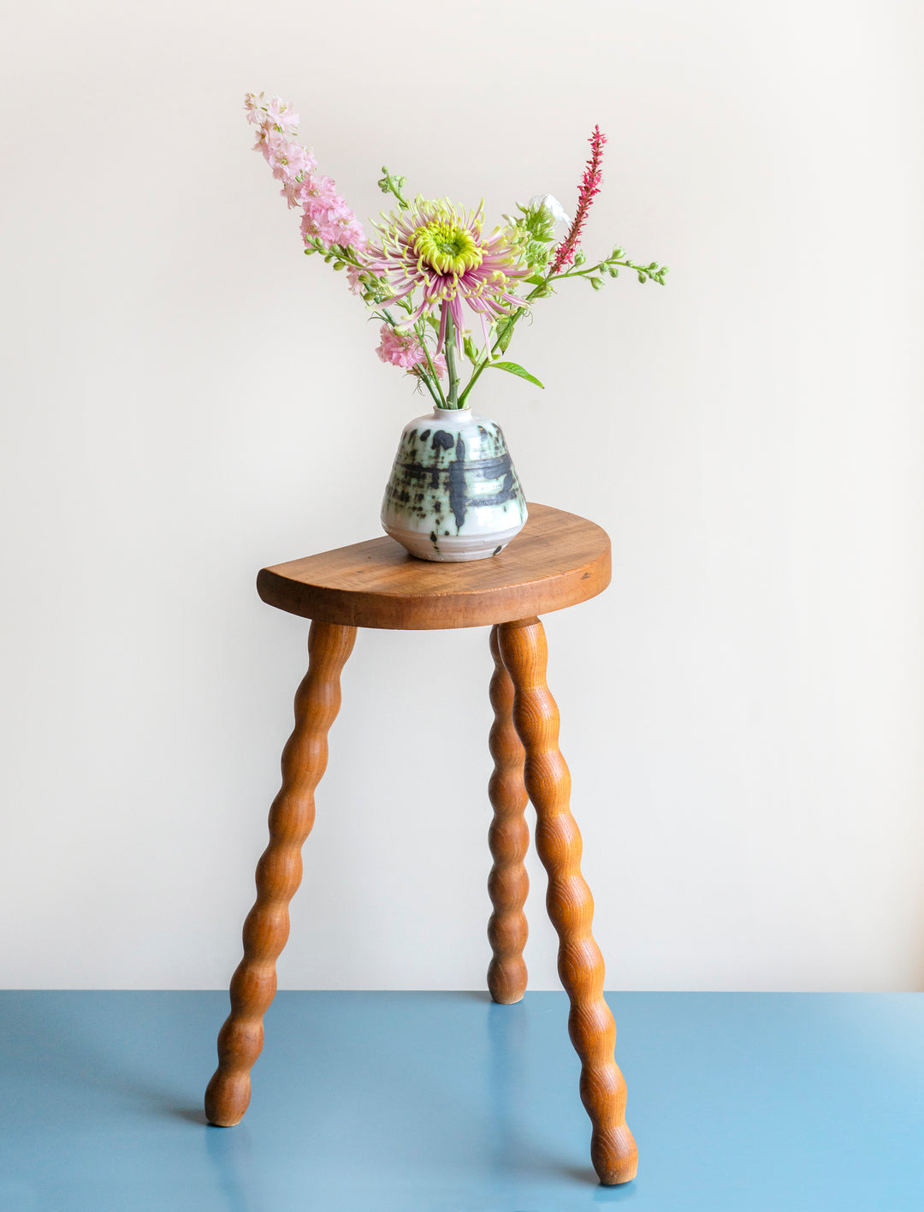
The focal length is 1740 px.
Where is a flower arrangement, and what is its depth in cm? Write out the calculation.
Location: (441, 261)
Edges: (256, 148), (662, 282)
Size in the image = √((662 - 256)² + (282 - 148)²) = 428 px
True size ≈ 32.1 cm
Depth = focal length · true size / size in the image = 1740 · 32.1 / 428 = 130.5 cm
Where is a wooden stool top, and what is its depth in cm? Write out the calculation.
Location: (446, 588)
Edges: (262, 597), (608, 564)
Size in the image = √((608 - 262)² + (597 - 564)²) = 348 px
True size ≈ 26.6 cm
Depth = focal length · true size / size in the image = 1740 · 26.6 / 348 = 133.0 cm
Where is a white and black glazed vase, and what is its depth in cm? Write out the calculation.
Location: (453, 489)
Edges: (448, 408), (458, 560)
Size in the image = √((458 - 448)² + (560 - 408)²) = 152 px
True size ≈ 11.7 cm
Depth = focal length · true size / size in the image = 1740 · 11.7 / 152 = 133.9 cm
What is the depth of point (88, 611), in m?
1.60
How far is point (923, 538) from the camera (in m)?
1.59
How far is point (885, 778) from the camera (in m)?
1.64
